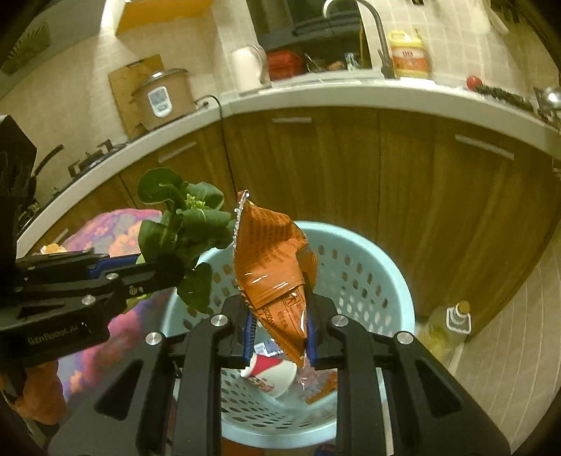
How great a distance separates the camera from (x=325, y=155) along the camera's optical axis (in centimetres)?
56.0

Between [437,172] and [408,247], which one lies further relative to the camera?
[408,247]

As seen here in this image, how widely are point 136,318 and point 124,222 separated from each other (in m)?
0.221

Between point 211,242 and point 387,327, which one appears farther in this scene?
point 387,327

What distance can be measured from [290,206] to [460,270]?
62.8 centimetres

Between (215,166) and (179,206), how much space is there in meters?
0.669

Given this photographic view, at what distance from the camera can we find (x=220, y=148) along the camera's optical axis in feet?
2.319

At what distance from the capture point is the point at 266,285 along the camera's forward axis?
0.290 feet

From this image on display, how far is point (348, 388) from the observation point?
4.7cm

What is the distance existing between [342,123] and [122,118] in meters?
1.048

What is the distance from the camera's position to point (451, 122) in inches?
11.00

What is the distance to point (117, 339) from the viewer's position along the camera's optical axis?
0.444 ft

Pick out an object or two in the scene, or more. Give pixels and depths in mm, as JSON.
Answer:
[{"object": "white counter", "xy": [351, 95], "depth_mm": 390}]

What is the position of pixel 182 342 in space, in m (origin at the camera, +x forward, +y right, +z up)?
(0.070, -0.038, -0.045)

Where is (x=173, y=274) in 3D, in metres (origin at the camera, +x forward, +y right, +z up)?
(0.116, -0.064, -0.028)

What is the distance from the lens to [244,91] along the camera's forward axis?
80.1 cm

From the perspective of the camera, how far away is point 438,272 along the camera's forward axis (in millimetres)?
490

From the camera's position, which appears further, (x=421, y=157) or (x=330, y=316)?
(x=421, y=157)
